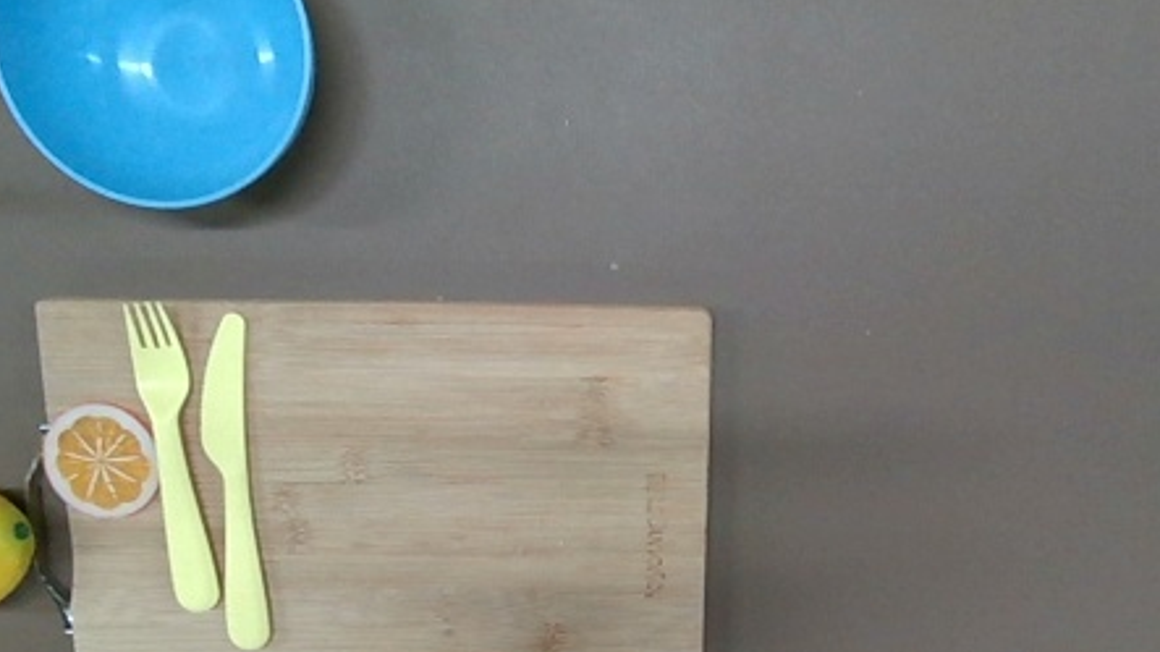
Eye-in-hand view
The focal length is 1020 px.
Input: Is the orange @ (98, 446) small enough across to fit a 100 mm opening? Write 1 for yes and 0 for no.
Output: 1
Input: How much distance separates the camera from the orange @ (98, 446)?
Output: approx. 497 mm
